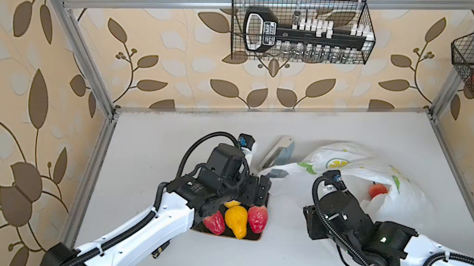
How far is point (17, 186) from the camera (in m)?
0.800
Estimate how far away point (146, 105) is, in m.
1.266
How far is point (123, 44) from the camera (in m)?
1.069
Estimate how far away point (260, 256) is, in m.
0.909
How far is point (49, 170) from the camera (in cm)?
92.8
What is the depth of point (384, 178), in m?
0.758
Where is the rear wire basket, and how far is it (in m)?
(263, 29), 0.850 m
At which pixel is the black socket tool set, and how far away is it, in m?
(318, 39), 0.841 m
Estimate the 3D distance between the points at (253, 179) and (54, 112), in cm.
61.3
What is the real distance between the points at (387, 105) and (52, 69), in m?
1.078
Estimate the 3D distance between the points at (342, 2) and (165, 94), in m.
0.646
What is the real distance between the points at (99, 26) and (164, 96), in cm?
30.6
